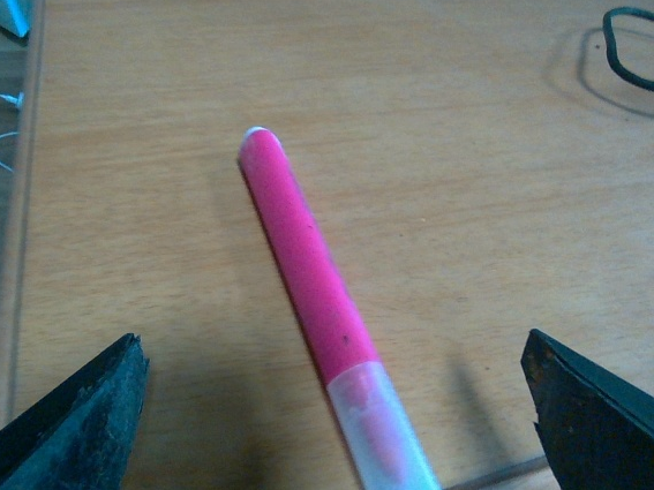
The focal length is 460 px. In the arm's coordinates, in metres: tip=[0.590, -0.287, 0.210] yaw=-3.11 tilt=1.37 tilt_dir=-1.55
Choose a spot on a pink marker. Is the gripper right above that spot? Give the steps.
Pink marker: at (398, 480)
Spot straight below the gripper: (310, 413)
Gap right in the image ≈ 0.017 m
Gap up in the image ≈ -0.020 m
Image right, in the arm's axes = (cos(yaw), sin(yaw)) = (cos(-3.11), sin(-3.11)) = (-1.000, -0.032)
Image up, in the arm's axes = (-sin(yaw), cos(yaw)) = (0.032, -1.000)
Move = gap right × image right + gap up × image up = 0.017 × (-1.000, -0.032) + (-0.020) × (0.032, -1.000) = (-0.018, 0.019) m
Goal = tip + move = (0.590, -0.287) + (-0.018, 0.019) = (0.572, -0.268) m
Length of the move = √((-0.018)² + 0.019²) = 0.026 m
Lined up (within 0.02 m)? 0.026 ≥ 0.02, so no
